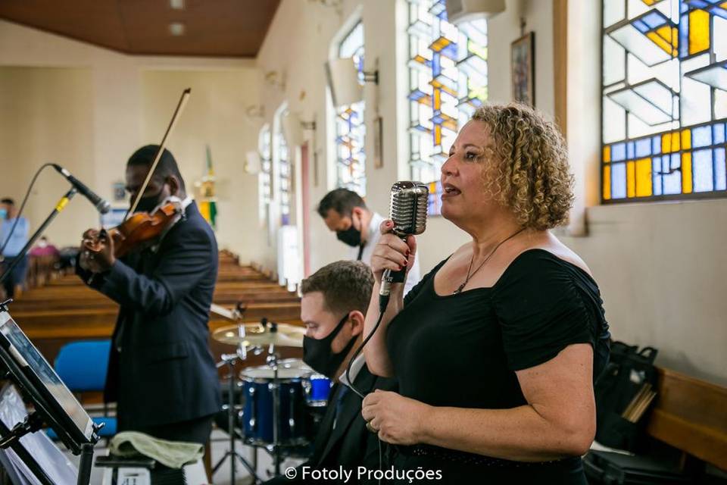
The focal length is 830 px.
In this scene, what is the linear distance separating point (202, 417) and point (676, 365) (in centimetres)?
175

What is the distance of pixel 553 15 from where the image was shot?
3729mm

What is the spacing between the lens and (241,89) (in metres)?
19.5

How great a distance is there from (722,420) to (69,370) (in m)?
3.68

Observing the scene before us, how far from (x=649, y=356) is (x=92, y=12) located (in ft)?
42.9

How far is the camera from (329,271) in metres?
2.50

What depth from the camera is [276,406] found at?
4.26 m

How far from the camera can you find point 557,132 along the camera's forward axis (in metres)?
1.50

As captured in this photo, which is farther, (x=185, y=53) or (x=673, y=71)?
(x=185, y=53)

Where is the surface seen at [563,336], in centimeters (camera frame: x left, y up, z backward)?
(-31, -15, -130)

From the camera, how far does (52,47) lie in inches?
622

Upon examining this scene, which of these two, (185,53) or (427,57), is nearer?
(427,57)

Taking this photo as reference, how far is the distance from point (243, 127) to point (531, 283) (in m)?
18.6

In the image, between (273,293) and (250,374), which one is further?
(273,293)

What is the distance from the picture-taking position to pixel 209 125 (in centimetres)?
1952

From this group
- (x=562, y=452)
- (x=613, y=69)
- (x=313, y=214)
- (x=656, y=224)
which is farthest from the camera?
(x=313, y=214)

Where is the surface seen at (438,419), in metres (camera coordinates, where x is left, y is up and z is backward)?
(-0.13, -0.29, -1.38)

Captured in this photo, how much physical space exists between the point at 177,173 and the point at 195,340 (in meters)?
0.70

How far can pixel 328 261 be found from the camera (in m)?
9.27

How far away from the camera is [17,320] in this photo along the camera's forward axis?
6203mm

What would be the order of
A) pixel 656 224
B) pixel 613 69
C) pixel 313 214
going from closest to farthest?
pixel 656 224 → pixel 613 69 → pixel 313 214

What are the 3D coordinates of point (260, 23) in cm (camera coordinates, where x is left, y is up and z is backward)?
(181, 386, -1459)

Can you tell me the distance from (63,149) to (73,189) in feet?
51.3
